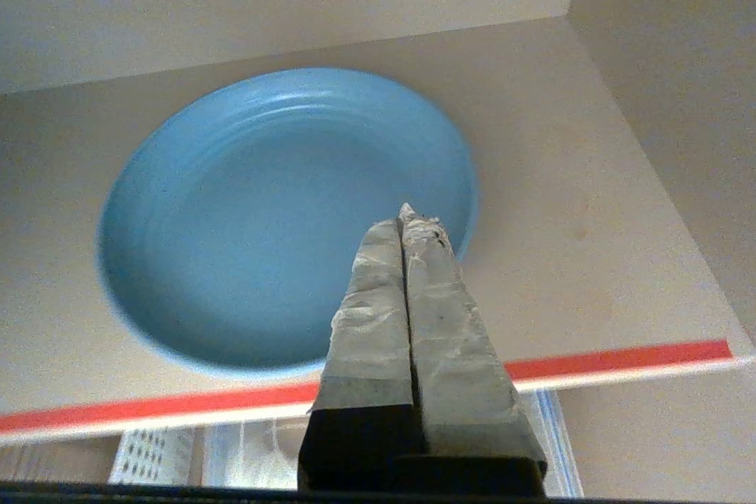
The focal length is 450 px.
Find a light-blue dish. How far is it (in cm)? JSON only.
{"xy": [288, 162], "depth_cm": 28.6}
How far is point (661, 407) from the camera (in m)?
0.262
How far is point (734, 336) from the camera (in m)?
0.196
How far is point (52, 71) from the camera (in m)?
0.356
